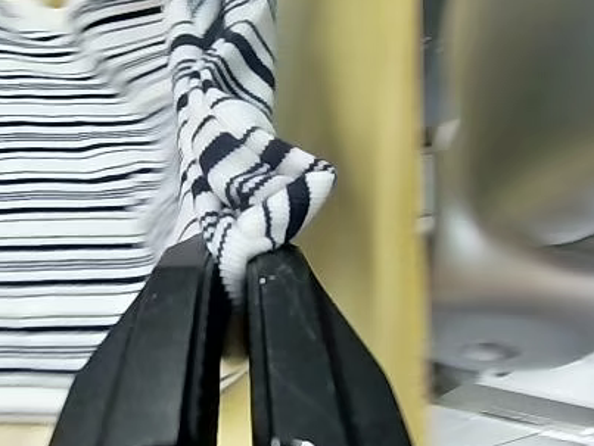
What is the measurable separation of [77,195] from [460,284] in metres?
0.179

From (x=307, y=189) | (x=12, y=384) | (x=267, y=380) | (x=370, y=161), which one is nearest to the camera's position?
(x=267, y=380)

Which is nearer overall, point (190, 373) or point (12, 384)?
point (190, 373)

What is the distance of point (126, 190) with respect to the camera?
20.1cm

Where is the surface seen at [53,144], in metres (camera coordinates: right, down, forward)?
(-0.122, -0.039, 0.212)

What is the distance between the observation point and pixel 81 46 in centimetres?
24.9

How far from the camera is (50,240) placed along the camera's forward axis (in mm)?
184

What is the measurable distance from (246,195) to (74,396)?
0.146 ft

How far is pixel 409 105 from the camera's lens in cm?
25.6

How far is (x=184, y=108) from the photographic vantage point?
0.119m

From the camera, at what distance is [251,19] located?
0.125 metres

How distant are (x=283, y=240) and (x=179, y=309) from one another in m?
0.022

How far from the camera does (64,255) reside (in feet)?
0.593

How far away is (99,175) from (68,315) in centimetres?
7.0

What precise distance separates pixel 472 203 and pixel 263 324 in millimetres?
160

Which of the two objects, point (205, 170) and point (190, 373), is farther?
point (205, 170)

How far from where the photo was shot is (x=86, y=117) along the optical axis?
0.733 ft

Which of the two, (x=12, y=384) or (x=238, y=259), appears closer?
(x=238, y=259)

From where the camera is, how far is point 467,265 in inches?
8.03

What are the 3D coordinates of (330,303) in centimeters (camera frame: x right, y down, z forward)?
(0.5, 1.2, 6.9)

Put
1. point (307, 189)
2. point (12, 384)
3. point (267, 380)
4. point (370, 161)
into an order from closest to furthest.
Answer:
point (267, 380) < point (307, 189) < point (12, 384) < point (370, 161)

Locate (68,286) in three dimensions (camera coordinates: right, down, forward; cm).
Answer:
(-9.4, 2.6, 17.4)
